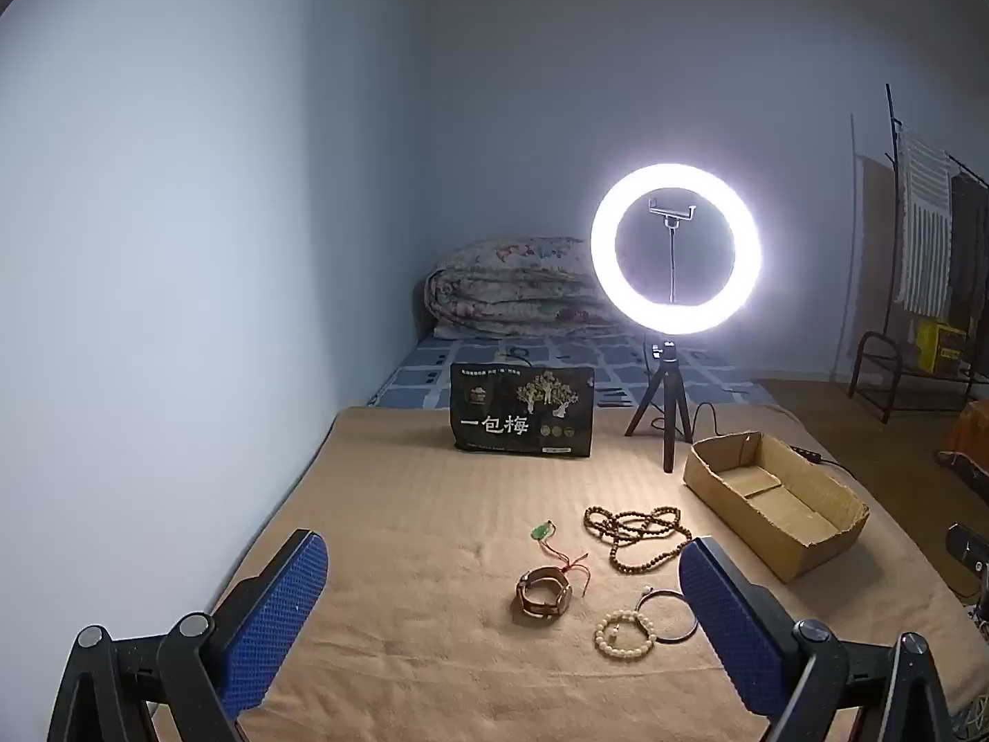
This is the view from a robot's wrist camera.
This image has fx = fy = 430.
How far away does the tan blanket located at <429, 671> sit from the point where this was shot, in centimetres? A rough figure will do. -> Roughly 34 centimetres.
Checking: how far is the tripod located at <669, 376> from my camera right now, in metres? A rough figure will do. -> The depth is 0.65 metres.
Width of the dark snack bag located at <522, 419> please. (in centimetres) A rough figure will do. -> About 15 centimetres across.
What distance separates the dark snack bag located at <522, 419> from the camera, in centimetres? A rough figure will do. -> It's roughly 69 centimetres from the lens.
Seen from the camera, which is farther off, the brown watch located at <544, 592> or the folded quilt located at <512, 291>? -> The folded quilt, by depth.
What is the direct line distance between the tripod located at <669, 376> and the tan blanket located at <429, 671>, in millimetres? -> Close to 547 millimetres.
